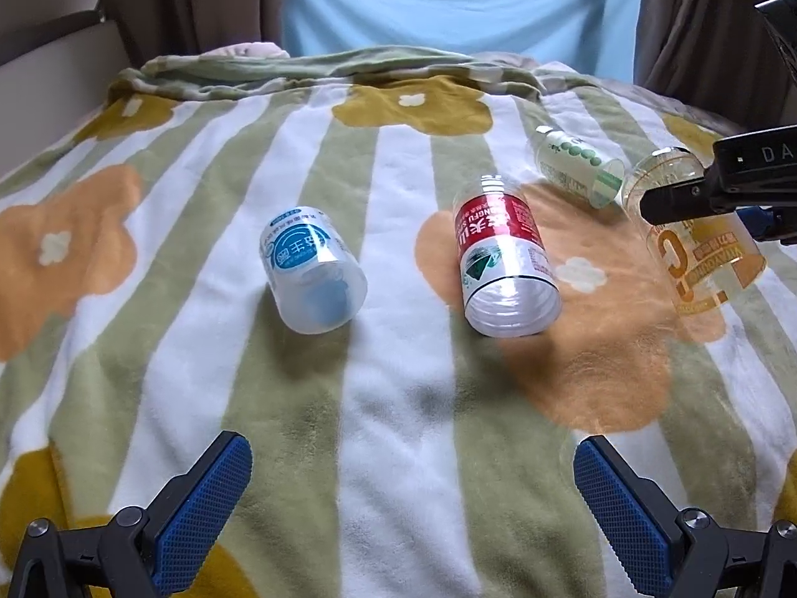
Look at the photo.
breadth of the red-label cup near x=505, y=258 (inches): 2.3
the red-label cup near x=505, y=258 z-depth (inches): 9.0
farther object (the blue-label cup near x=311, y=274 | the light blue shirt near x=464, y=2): light blue shirt
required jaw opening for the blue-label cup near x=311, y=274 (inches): 2.1
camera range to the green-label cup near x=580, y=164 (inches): 13.7
